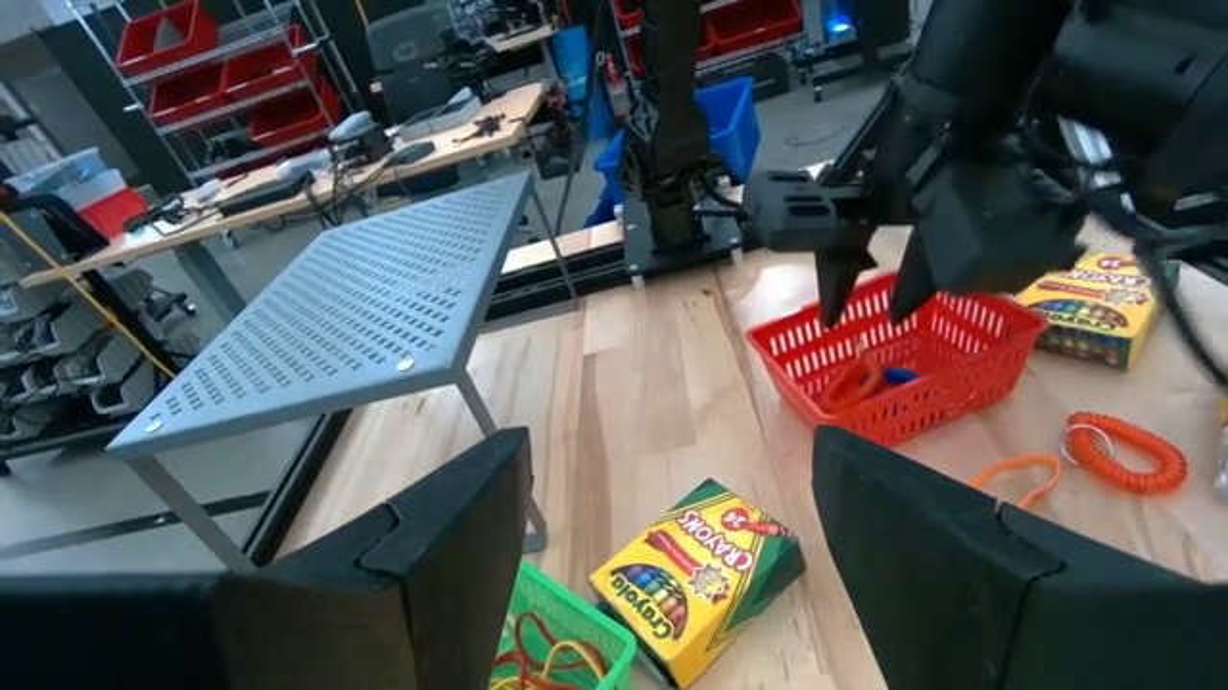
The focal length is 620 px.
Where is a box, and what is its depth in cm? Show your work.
Position in the image: (693, 581)
Edges: (655, 523), (745, 625)
Apparent span = √((745 − 655)² + (625 − 523)²) = 136 px
True span ≈ 7.4 cm
Distance from the camera = focal length × true span ÷ apparent span = 620 × 7.4 ÷ 136 = 33.7 cm
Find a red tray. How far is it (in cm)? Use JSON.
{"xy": [969, 363], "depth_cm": 36.3}
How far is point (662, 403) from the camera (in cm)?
50.0
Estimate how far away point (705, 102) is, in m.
2.003
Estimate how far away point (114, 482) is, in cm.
233.2
